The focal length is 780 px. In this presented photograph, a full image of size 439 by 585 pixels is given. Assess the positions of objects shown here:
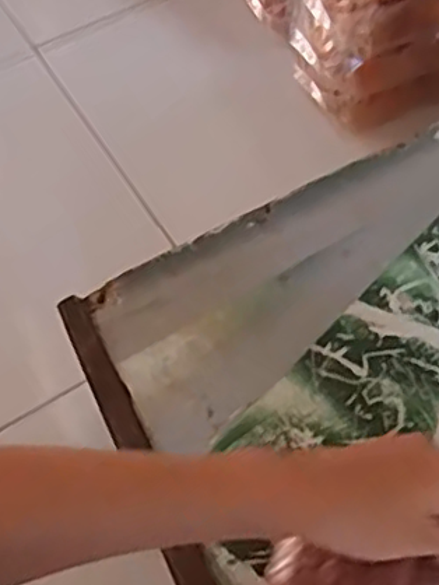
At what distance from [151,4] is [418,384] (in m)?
0.64

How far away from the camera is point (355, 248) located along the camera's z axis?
0.52 metres

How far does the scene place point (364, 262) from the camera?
20.27 inches

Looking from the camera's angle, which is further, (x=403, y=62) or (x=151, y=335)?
(x=403, y=62)

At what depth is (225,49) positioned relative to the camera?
0.90m

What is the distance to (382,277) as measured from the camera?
20.02 inches

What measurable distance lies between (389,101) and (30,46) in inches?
16.06

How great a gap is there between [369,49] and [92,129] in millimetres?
380

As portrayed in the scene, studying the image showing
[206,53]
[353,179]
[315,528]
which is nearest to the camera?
[315,528]

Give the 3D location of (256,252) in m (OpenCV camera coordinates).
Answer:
(0.025, -0.027, 0.526)

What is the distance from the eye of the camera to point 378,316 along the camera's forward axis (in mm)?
495

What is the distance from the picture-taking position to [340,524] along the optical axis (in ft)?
1.15

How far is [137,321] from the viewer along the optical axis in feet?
1.68

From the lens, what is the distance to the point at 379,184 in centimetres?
54.2

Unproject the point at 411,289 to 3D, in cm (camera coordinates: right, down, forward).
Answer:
(12.5, -0.2, 50.2)

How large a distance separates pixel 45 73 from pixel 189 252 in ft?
1.49

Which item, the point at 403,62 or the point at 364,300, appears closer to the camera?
the point at 364,300

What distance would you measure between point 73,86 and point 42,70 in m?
0.04

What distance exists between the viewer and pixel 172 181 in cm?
95.3

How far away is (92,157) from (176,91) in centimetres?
12.9

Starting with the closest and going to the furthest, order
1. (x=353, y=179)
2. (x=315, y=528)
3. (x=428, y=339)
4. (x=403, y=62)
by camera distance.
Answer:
(x=315, y=528)
(x=428, y=339)
(x=353, y=179)
(x=403, y=62)

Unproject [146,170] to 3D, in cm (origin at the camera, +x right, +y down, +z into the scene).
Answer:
(-9.0, -15.0, 94.8)

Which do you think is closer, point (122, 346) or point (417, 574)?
point (417, 574)
